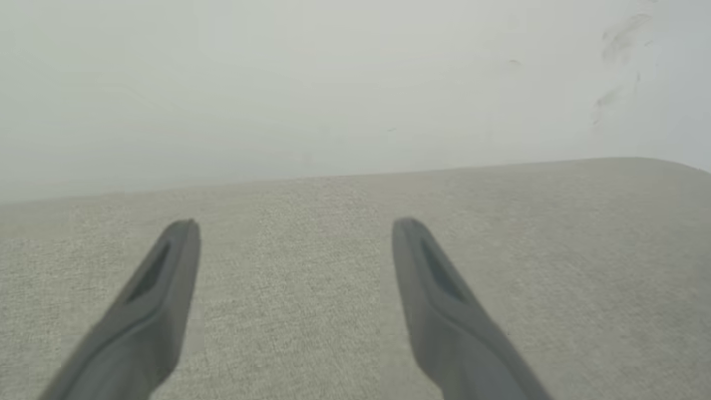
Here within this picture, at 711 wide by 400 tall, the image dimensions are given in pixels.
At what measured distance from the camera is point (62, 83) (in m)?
0.440

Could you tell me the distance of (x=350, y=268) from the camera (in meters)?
0.310

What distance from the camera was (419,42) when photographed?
581 millimetres

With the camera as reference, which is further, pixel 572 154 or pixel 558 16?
pixel 572 154

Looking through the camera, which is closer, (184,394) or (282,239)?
(184,394)

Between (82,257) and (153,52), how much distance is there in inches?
10.02

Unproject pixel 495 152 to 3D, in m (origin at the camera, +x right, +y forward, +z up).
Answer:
(0.198, 0.719, 0.069)

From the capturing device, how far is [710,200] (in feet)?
1.664

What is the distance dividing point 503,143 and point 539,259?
0.395 metres

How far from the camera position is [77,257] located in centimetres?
28.4

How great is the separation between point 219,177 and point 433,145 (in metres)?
0.286

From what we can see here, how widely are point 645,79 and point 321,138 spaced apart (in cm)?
52.9

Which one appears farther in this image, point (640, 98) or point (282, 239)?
point (640, 98)

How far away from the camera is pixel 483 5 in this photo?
59.4 cm

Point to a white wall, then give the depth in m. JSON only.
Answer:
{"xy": [276, 5], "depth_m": 0.490}

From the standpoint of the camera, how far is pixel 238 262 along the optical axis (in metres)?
0.298

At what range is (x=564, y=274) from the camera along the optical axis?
0.339 metres

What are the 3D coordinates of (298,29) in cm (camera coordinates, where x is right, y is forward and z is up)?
(-6.0, 51.2, 18.1)
